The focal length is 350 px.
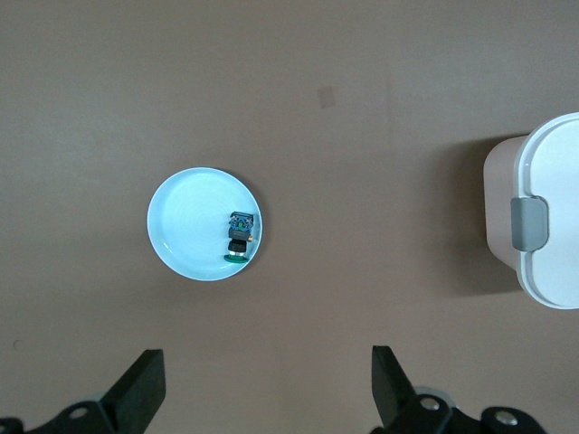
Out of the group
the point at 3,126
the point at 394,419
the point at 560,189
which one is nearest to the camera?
the point at 394,419

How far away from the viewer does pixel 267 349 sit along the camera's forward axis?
61.1cm

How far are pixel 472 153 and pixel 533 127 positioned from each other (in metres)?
0.10

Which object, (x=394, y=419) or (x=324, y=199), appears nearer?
(x=394, y=419)

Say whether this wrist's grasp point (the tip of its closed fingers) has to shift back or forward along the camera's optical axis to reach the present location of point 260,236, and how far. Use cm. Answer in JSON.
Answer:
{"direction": "forward", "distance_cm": 39.0}

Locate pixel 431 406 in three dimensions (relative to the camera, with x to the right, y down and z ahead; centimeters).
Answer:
(4.1, 5.4, 10.2)

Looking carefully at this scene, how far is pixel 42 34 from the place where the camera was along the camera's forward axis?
52.8 cm

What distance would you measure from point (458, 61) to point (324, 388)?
1.902 feet

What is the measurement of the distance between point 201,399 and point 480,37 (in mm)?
752

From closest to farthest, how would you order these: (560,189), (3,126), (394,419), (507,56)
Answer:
(394,419) < (560,189) < (507,56) < (3,126)

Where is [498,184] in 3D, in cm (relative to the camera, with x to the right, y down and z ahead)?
(28.0, -4.9, 47.3)

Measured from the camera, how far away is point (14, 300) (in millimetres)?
608

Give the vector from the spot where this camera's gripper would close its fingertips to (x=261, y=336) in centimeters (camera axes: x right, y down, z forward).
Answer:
(-4.2, 13.9, 44.3)

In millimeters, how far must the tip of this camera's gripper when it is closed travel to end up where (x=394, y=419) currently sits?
78

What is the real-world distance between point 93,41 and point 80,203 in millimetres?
254

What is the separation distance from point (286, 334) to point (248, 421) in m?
0.19

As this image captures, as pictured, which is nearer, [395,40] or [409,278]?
[395,40]

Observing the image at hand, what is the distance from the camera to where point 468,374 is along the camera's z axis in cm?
61.0

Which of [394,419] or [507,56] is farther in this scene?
[507,56]

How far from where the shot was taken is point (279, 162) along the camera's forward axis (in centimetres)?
55.3

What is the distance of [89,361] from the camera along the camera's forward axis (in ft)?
2.05

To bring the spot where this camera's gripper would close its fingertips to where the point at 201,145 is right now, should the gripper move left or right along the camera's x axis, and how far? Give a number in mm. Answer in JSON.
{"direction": "left", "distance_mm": 133}

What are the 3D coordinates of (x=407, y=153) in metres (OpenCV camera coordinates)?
(0.180, -0.106, 0.545)

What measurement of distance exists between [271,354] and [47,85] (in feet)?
1.87

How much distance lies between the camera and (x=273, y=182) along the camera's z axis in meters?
0.56

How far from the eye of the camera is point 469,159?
54.4 cm

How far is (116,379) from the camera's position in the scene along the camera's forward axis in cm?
63.1
